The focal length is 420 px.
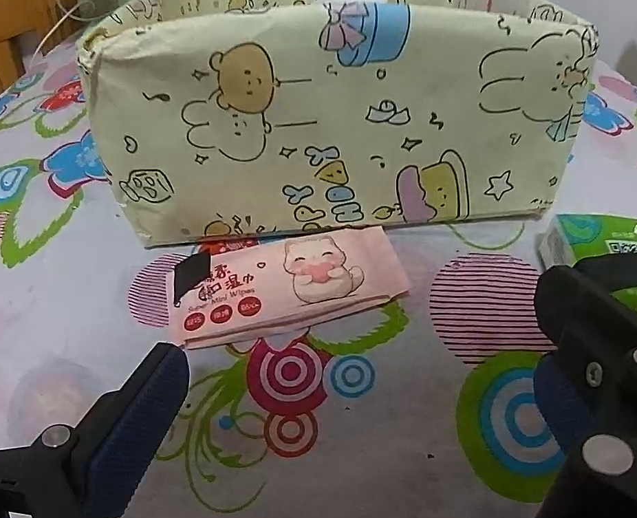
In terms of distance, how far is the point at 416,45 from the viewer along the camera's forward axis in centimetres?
11.9

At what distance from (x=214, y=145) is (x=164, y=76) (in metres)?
0.032

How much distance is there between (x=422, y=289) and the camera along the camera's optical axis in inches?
6.45

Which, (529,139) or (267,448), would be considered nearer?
(267,448)

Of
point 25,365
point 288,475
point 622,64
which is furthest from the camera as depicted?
point 622,64

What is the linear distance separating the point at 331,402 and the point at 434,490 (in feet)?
0.145

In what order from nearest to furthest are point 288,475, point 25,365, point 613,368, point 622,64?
1. point 613,368
2. point 288,475
3. point 25,365
4. point 622,64

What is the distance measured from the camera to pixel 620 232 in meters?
0.144

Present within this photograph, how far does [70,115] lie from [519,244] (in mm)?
336

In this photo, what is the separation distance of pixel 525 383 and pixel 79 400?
16.1 cm

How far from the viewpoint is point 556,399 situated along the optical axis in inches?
2.94

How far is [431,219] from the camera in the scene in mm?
179

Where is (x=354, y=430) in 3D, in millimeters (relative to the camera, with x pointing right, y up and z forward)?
(10, -55, 127)

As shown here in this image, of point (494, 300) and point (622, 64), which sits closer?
point (494, 300)

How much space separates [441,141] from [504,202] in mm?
49

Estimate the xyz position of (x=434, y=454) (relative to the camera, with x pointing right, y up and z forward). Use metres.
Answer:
(0.035, -0.062, 0.119)

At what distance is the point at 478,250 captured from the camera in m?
0.177

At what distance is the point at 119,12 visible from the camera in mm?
139

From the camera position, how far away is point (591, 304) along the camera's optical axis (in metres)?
0.078

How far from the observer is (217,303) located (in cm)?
15.2

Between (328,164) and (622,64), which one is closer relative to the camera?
(328,164)

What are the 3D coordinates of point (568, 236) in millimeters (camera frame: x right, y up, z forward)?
(99, 8, 148)

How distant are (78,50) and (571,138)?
0.193 meters
